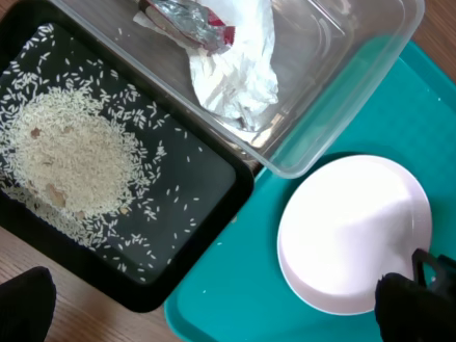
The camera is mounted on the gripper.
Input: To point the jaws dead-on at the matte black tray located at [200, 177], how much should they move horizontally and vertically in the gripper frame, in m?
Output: Left 0.018 meters, then down 0.097 meters.
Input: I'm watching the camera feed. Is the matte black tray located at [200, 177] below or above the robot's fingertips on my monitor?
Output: Above.
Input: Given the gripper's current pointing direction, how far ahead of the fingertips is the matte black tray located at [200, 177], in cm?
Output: About 25.1 centimeters.
